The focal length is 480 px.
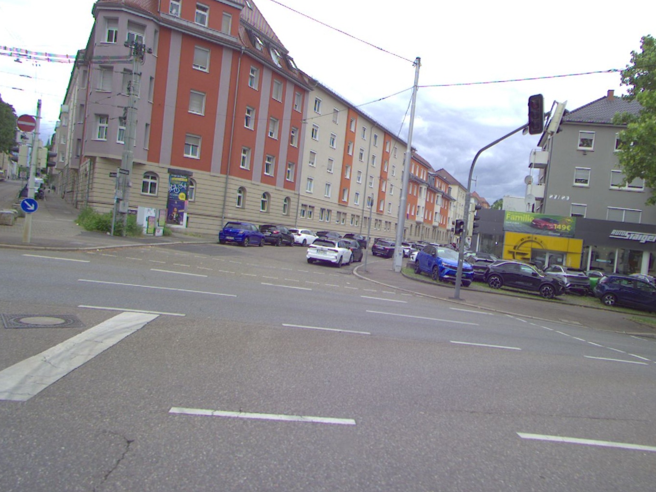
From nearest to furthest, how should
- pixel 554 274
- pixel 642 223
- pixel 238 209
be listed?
pixel 554 274 < pixel 642 223 < pixel 238 209

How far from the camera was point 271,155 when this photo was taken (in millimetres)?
44687

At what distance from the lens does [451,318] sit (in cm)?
1252

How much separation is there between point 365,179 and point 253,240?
33468mm

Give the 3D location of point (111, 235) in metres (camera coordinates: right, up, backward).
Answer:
(-9.82, 0.47, -23.17)

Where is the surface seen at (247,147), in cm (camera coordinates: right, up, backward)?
(-680, 807, -4191)

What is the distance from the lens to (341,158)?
2211 inches

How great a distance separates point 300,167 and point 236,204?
9.88 meters

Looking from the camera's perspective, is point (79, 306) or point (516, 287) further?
point (516, 287)

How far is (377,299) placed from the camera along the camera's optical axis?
14.6 m

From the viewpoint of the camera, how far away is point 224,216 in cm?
4048

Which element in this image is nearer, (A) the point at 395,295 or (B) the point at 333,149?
(A) the point at 395,295

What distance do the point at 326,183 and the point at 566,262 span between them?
28.2 m

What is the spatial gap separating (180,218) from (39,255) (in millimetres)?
21160

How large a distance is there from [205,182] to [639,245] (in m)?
32.8

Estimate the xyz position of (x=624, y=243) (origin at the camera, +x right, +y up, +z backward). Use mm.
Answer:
(20857, 141, -31468)

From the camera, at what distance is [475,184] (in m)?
18.1

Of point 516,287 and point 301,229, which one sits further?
point 301,229

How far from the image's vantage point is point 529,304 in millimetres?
19439

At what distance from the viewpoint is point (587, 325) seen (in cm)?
1610

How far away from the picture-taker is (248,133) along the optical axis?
137 feet

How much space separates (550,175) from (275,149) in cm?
2435

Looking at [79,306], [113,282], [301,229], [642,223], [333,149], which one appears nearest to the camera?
[79,306]
